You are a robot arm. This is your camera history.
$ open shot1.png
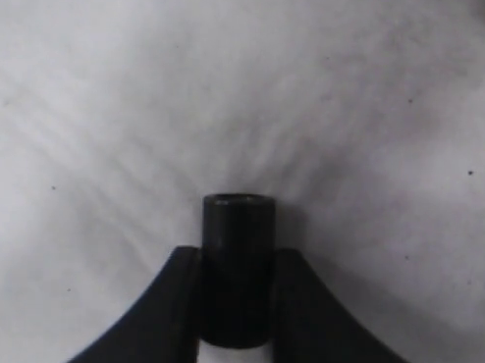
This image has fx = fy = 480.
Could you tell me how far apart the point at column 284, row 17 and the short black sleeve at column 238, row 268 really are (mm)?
about 60 millimetres

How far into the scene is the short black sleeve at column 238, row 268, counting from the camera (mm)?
about 108 millimetres

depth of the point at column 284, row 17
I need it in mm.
about 116 millimetres

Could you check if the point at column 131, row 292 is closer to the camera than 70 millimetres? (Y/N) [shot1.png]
N

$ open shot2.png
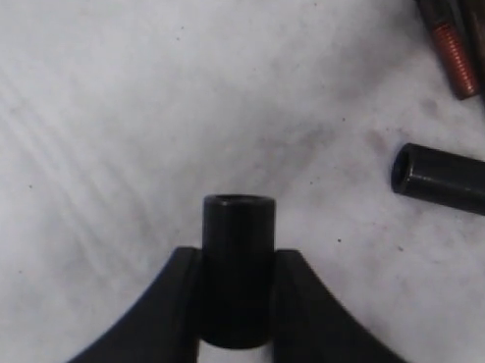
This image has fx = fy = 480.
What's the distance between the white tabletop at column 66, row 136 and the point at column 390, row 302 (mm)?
about 121 millimetres

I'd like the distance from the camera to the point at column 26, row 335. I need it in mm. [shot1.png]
about 132 millimetres

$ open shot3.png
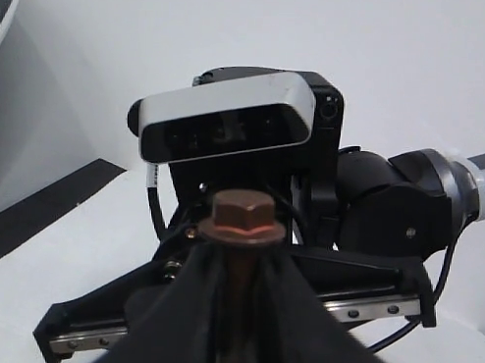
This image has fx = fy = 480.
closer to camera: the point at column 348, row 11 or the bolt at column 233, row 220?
the bolt at column 233, row 220

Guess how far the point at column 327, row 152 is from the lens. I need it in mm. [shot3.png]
about 228 millimetres

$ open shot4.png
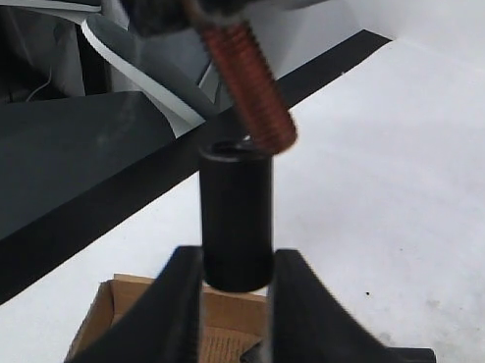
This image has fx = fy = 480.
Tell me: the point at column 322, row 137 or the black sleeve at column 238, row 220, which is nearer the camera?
the black sleeve at column 238, row 220

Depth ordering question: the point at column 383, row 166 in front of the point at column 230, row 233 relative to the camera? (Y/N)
N

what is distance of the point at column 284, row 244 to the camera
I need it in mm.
about 457 millimetres

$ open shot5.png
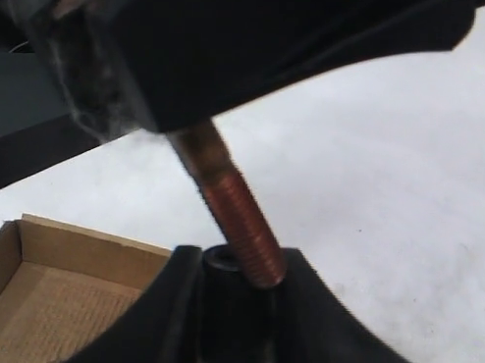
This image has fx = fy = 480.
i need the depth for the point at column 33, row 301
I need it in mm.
about 317 millimetres

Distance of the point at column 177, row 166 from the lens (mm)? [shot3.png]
about 207 millimetres

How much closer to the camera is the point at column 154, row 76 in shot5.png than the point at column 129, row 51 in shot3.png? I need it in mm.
589 millimetres

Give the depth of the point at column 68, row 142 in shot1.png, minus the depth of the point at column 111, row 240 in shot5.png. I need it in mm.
-184 millimetres

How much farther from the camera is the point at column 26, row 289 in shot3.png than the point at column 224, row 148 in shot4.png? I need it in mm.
335 millimetres

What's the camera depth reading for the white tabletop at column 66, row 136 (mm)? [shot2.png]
about 163 millimetres

